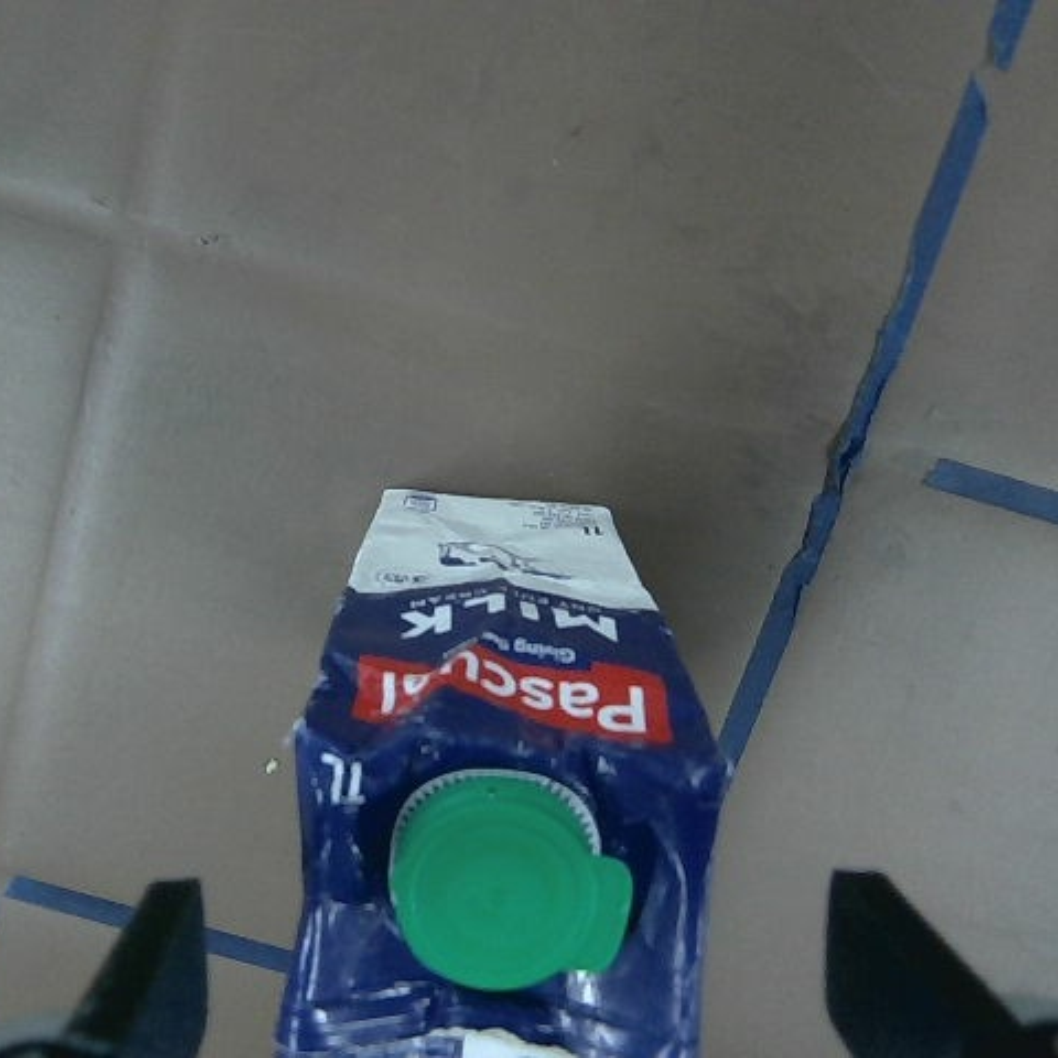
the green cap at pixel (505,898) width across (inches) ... 1.4
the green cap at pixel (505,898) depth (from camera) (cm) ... 15.2
